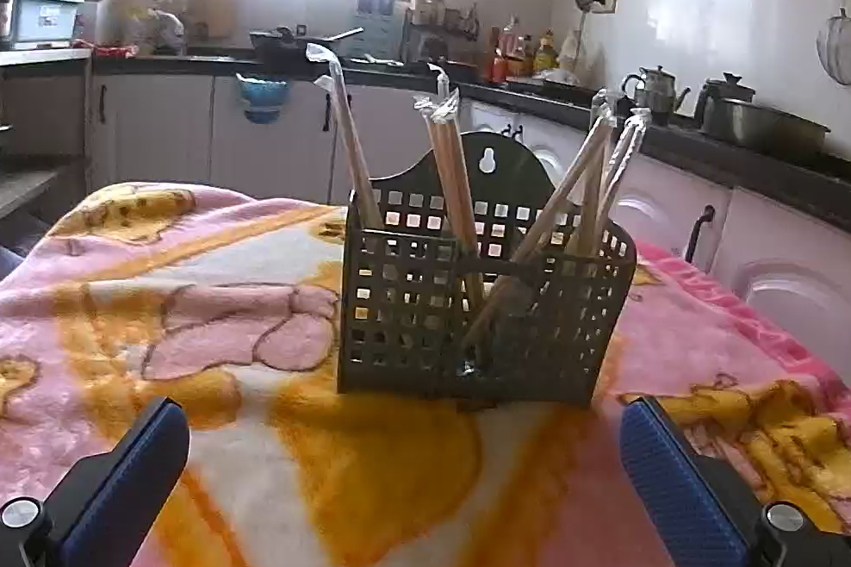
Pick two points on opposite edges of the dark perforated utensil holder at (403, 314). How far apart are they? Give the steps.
Actual size ~ 17.7 cm
Opposite edges: (480, 401), (499, 135)
Apparent size = sqrt((499 - 480)**2 + (401 - 135)**2) = 267 px
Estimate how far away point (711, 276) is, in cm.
67.9
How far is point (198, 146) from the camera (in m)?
1.61
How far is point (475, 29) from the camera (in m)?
2.09
